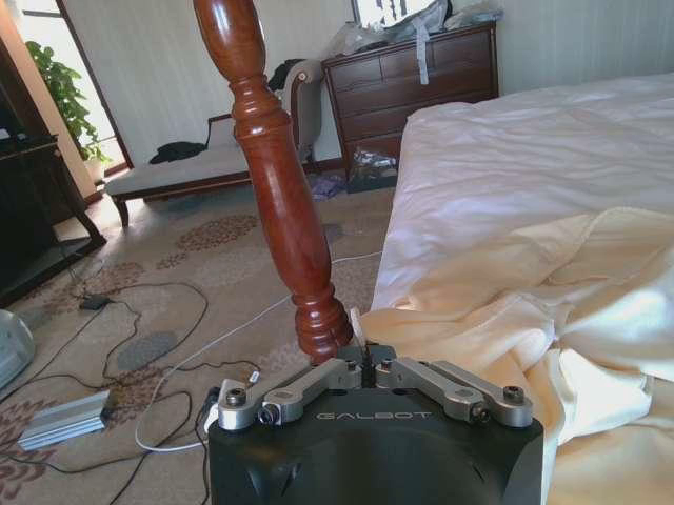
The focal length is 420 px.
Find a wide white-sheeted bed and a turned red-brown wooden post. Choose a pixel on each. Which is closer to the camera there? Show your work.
Wide white-sheeted bed: at (506, 159), depth ≈ 87.2 cm
Turned red-brown wooden post: at (275, 189), depth ≈ 63.3 cm
Comparison: 63.3 < 87.2
Closer to the camera: turned red-brown wooden post
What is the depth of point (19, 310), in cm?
235.6
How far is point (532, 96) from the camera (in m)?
1.42
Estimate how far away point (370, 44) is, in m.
2.87
